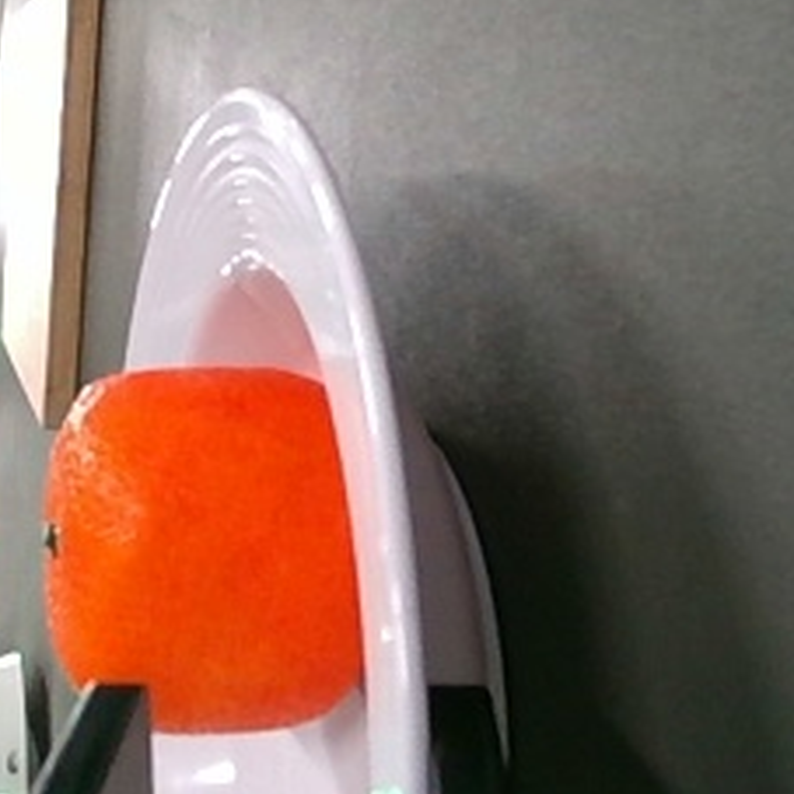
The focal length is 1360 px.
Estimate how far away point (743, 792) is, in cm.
14.6
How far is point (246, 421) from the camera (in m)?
0.211
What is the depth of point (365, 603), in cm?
14.7
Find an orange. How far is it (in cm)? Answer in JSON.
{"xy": [197, 501], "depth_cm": 20.2}
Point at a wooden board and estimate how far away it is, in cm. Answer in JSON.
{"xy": [40, 330], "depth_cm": 73.5}
